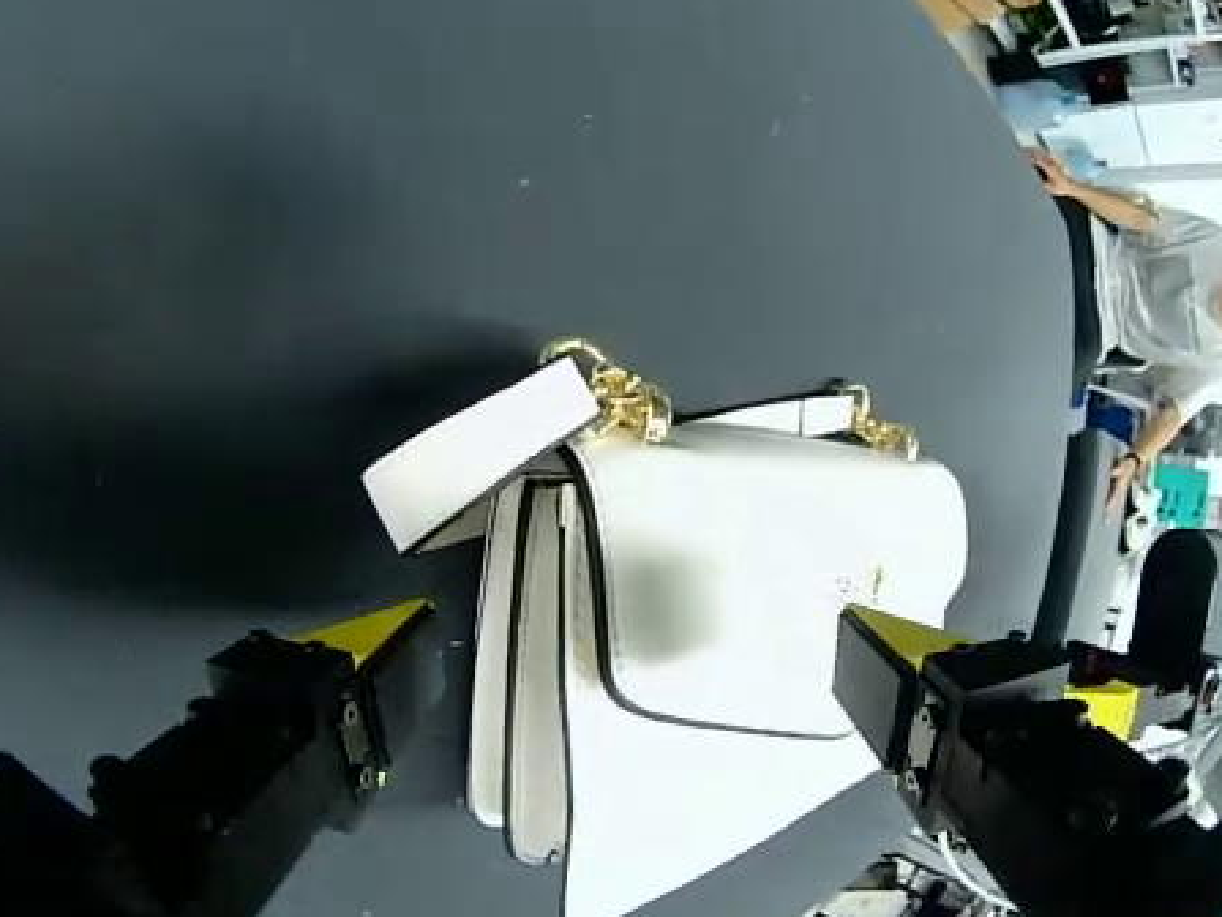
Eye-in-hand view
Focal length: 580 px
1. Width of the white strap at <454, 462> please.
Roughly 0.6 in.
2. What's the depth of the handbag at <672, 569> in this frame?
It's 4.8 in away.
